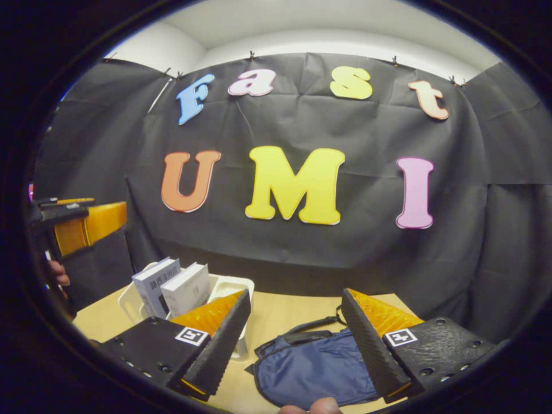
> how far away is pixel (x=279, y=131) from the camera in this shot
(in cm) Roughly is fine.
around 73 cm
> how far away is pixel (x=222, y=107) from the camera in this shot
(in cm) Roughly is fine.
around 80 cm
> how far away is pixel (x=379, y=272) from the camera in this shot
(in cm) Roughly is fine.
around 62 cm
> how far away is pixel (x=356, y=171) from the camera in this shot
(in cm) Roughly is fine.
around 66 cm
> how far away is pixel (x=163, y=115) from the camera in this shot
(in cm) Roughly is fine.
around 90 cm
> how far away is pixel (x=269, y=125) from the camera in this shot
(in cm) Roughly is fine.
around 74 cm
